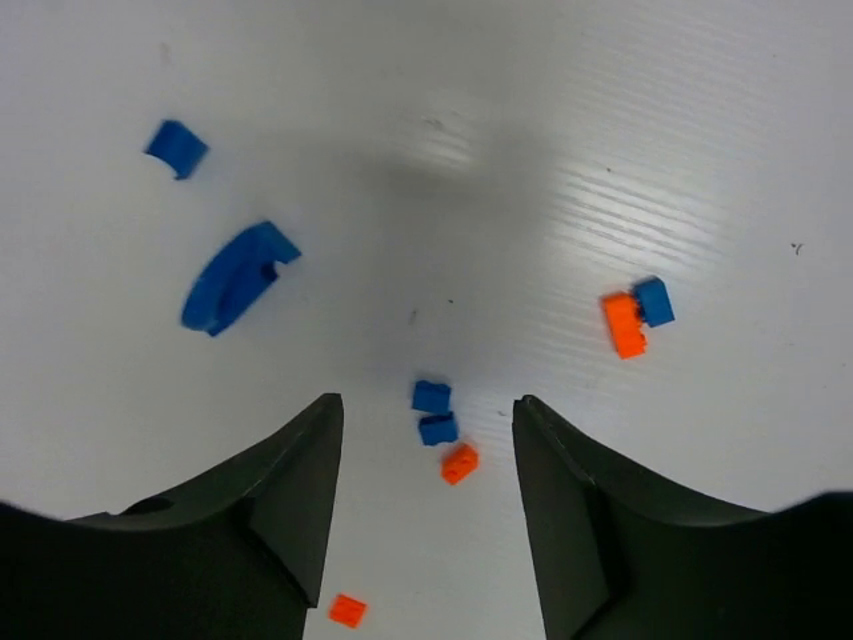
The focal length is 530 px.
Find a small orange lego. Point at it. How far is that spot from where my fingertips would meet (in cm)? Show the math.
Where the fingertips would meet: at (426, 403), depth ≈ 14.9 cm
Small orange lego: at (463, 459), depth ≈ 23.0 cm
Forward = object depth - fingertip depth = 23.0 - 14.9 = 8.1 cm
Right of the fingertips ≈ 1.5 cm
Down from the fingertips ≈ 3.7 cm
Straight-line distance = √(forward² + right² + down²) = √(8.1² + 1.5² + 3.7²) = 9.0 cm
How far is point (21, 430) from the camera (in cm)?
25.6
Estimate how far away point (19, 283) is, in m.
0.228
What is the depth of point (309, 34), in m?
0.183
